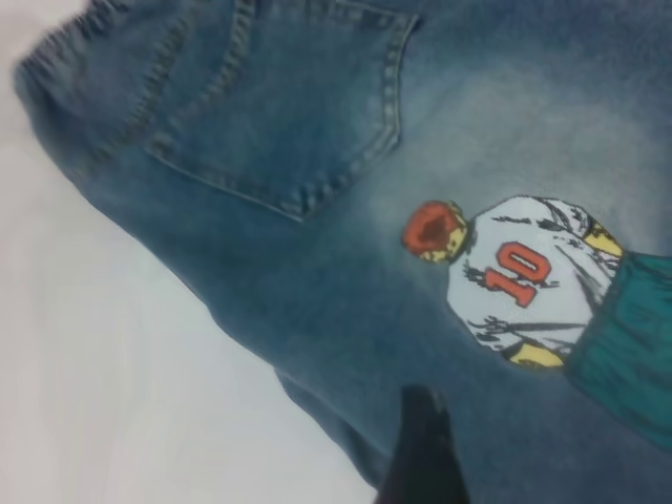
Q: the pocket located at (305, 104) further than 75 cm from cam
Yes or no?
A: No
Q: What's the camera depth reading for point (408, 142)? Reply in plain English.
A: 28.3 cm, roughly.
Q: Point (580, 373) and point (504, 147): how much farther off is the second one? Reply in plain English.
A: 3.4 cm more distance.
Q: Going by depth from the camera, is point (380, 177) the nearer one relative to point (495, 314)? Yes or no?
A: No
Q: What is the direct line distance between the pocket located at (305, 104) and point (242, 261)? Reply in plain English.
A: Around 8.6 cm, point to point.
